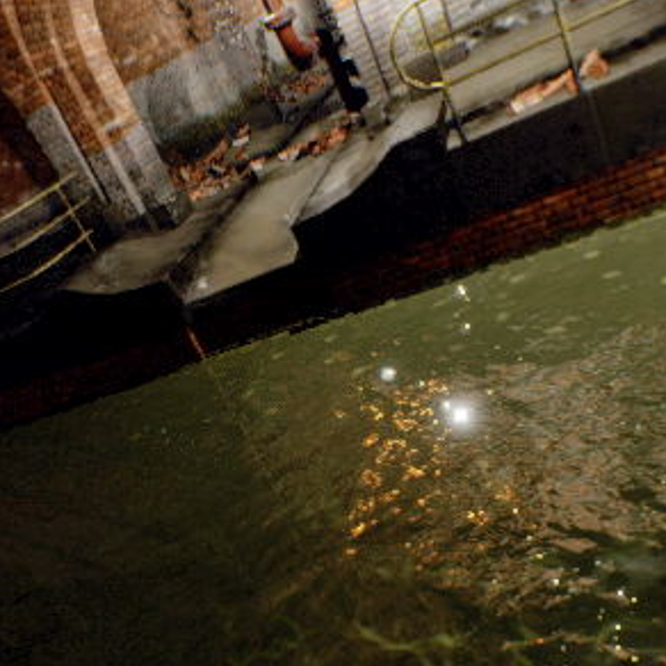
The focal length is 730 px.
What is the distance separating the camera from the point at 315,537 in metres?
9.95

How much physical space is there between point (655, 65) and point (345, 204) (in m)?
2.79

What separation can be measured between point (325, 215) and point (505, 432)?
3.25 m

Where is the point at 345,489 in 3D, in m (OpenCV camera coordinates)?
(0.11, 2.12, 9.70)

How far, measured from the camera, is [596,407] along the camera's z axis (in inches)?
331

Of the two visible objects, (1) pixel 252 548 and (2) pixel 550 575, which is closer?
(2) pixel 550 575

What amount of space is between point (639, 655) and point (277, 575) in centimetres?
448

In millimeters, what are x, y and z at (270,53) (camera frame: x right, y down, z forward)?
(-1847, -7240, 20194)

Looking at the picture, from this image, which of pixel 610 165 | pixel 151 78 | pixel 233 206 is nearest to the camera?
pixel 610 165

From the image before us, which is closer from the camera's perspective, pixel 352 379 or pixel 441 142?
pixel 441 142

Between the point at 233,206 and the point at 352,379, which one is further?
the point at 233,206

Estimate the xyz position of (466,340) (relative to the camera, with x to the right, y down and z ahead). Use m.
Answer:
(1.36, 0.14, 8.28)

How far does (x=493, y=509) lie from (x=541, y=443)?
1.07 meters

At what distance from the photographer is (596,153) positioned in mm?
7213

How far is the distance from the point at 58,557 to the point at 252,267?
6.13 meters

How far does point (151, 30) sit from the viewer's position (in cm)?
1445

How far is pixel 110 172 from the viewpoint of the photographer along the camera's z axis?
10.3m

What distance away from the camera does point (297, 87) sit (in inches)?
777

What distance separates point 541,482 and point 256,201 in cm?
539

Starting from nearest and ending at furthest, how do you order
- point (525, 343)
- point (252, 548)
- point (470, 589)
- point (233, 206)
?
point (525, 343), point (470, 589), point (252, 548), point (233, 206)

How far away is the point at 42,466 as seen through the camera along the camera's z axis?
10170 millimetres

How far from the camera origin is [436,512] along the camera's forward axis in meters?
9.39

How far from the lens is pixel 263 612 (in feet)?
31.7
